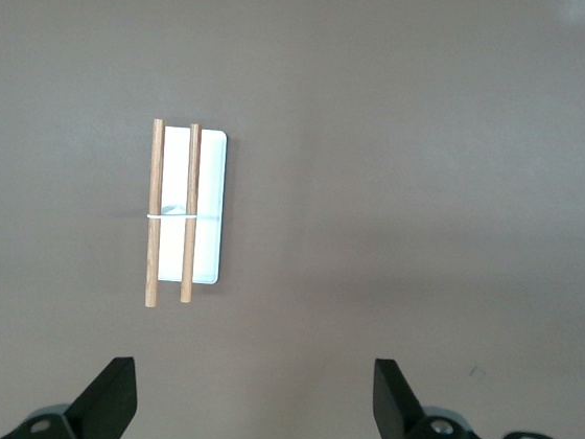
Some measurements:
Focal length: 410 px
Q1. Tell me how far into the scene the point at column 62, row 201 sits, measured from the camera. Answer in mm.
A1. about 624 mm

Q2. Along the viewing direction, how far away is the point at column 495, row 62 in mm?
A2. about 644 mm

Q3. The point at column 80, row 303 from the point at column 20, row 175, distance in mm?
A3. about 223 mm

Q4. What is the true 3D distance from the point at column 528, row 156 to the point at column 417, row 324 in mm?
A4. about 327 mm

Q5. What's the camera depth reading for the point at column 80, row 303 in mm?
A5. about 642 mm

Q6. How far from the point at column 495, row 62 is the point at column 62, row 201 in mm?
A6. about 714 mm

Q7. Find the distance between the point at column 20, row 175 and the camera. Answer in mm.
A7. about 616 mm

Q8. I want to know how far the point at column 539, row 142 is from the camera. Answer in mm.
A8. about 662 mm

